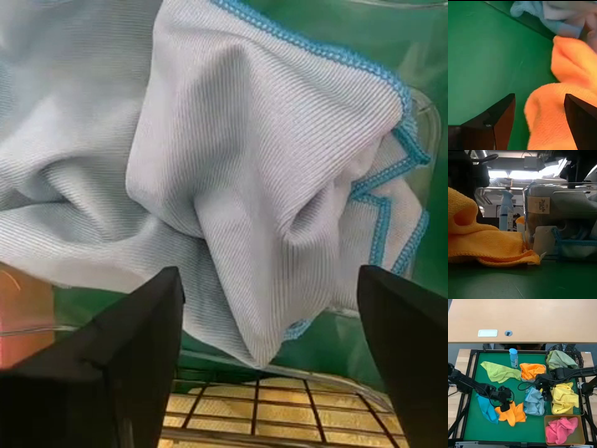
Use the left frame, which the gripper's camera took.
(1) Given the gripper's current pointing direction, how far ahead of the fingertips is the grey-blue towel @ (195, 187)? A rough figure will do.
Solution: 6 cm.
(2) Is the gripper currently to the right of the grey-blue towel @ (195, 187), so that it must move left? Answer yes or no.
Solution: yes
